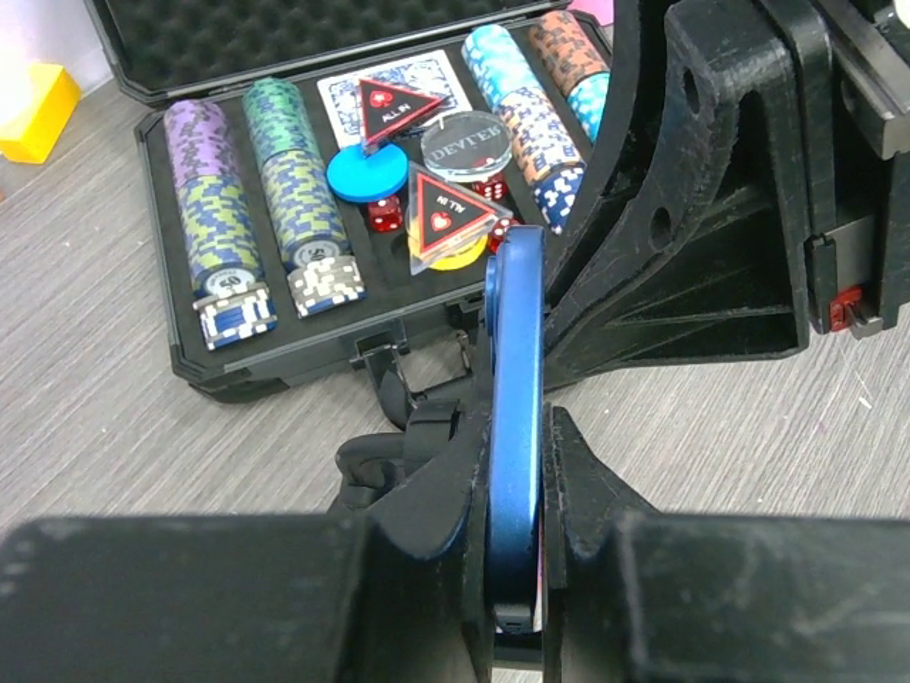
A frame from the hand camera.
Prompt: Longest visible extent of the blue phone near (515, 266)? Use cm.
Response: 7.1cm.

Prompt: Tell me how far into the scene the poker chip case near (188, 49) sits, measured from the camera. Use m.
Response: 0.425m.

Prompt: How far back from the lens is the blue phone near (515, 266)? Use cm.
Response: 11.3cm.

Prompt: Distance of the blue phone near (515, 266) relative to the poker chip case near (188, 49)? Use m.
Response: 0.434m.

